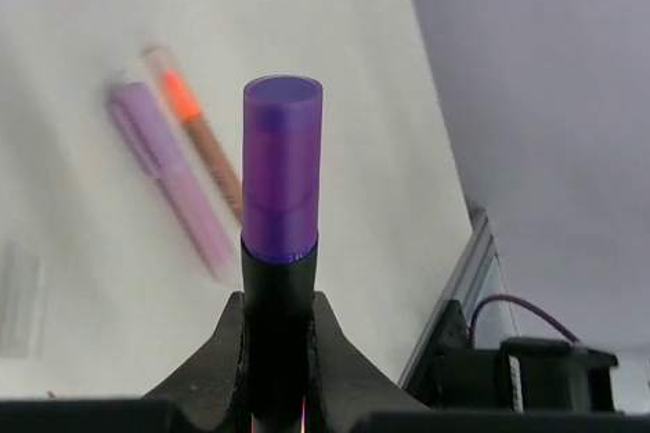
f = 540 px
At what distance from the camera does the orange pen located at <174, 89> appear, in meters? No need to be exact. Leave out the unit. 0.28
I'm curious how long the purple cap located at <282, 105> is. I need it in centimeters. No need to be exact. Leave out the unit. 3
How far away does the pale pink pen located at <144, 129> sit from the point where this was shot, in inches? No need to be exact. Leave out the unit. 10
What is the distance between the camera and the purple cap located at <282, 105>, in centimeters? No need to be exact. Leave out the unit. 9
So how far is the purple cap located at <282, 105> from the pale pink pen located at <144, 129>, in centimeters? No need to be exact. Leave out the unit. 18
